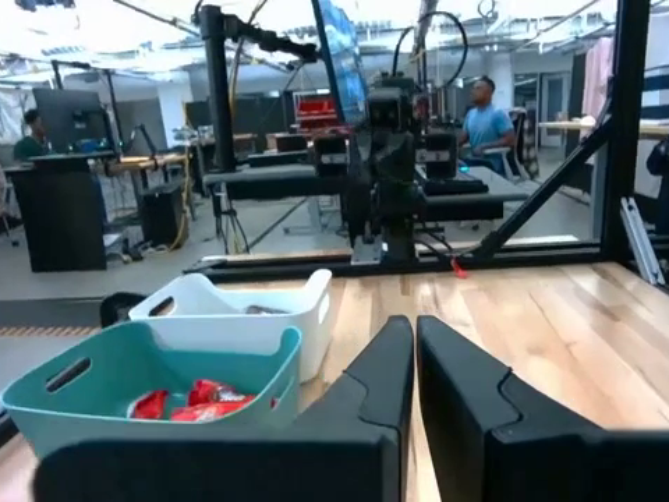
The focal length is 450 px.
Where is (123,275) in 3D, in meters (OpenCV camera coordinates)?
(-1.721, 0.201, 3.849)

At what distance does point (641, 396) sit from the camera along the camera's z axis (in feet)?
1.24

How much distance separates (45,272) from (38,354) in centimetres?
184.2

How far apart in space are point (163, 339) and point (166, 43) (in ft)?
16.85

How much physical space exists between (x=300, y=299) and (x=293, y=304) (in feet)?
0.04

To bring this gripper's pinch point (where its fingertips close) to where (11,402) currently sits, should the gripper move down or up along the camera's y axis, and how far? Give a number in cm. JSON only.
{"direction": "down", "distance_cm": 9.0}

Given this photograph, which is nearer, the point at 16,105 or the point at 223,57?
the point at 223,57

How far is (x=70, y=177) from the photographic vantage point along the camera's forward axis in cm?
384.3

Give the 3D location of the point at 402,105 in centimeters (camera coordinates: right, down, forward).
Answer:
(8.8, -18.8, 58.0)

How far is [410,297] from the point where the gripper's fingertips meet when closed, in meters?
0.55

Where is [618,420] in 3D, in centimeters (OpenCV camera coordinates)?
(23.5, 14.1, 35.2)

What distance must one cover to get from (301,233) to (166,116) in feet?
7.01

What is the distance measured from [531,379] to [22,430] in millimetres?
418

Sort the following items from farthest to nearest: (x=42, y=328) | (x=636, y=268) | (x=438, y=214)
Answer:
(x=42, y=328) → (x=438, y=214) → (x=636, y=268)

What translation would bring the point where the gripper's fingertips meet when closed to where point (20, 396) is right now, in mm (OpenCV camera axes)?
(-255, 90, 249)

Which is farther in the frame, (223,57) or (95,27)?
(95,27)

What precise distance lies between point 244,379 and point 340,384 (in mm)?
383

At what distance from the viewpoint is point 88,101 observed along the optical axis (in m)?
4.21

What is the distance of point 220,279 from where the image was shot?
793 mm

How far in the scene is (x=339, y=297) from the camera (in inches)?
26.72

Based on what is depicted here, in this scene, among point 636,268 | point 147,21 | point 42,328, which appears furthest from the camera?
point 147,21

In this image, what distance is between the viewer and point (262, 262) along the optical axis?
842 millimetres

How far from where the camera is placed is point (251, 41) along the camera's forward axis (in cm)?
113.8

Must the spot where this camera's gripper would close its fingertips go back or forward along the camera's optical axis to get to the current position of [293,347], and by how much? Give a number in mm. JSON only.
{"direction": "forward", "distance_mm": 293}

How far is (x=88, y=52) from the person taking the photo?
4.89 meters

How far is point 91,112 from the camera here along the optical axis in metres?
4.24
